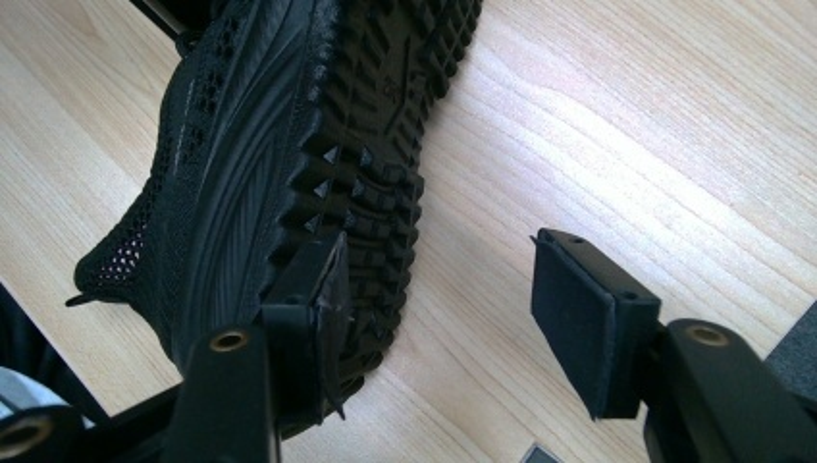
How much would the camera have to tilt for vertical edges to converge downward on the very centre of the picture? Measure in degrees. 11 degrees
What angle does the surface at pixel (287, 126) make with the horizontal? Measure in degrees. 13 degrees
